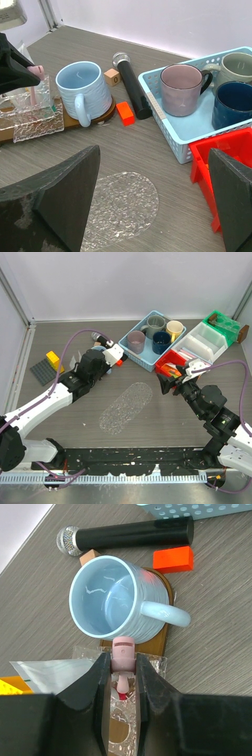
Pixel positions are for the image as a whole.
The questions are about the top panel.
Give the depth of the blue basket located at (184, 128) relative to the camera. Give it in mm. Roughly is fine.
485 millimetres
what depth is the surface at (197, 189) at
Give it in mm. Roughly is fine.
395 millimetres
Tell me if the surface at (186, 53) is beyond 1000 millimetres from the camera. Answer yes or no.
no
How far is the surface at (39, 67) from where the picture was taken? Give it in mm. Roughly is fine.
350 millimetres
